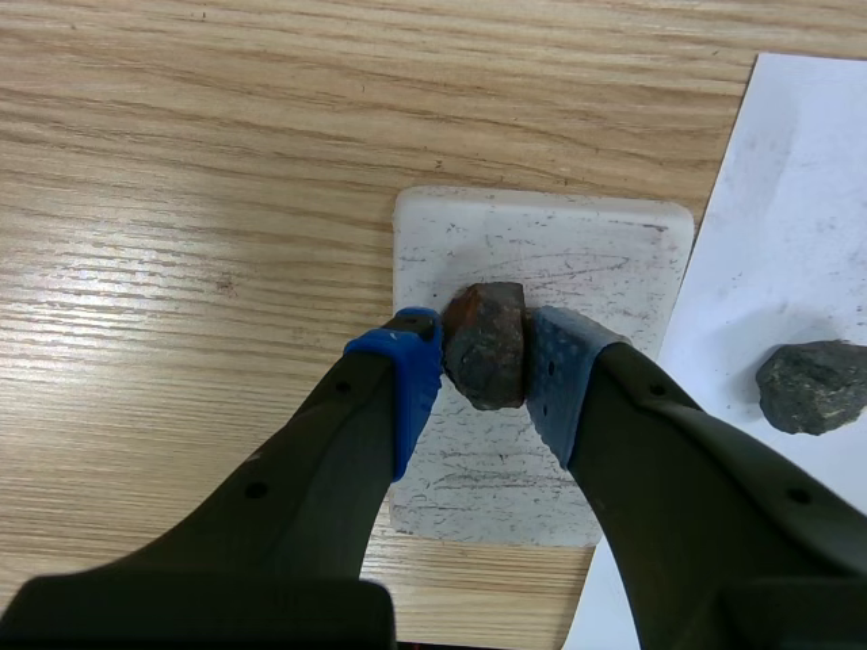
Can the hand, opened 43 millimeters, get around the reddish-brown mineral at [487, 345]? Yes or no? Yes.
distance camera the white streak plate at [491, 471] 13.9 centimeters.
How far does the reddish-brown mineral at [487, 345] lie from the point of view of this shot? 12.8 centimeters.
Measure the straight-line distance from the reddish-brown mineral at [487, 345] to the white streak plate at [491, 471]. 3.5 centimeters.
